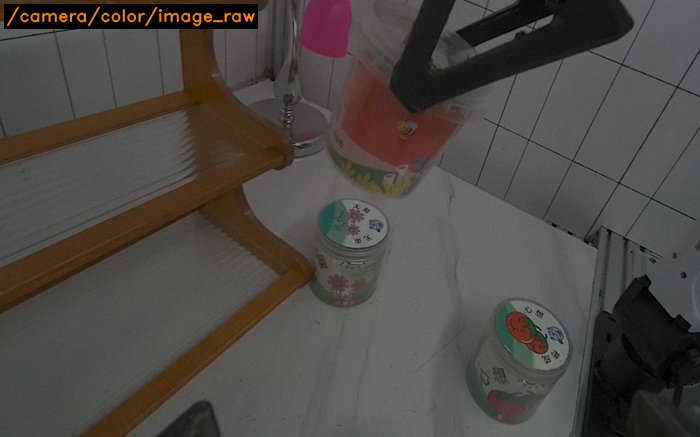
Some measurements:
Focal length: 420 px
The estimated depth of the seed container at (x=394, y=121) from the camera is 18.1 cm.
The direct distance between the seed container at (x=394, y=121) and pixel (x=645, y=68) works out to 56.3 cm.
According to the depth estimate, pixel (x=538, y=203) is 72.6 cm from the camera.
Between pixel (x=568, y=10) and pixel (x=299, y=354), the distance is 39.4 cm.
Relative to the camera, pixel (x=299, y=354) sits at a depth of 44.7 cm.
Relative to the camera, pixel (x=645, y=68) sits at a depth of 53.2 cm.
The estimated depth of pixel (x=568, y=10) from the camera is 12.2 cm.
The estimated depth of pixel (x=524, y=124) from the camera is 67.4 cm.
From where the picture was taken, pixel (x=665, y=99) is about 53.6 cm away.
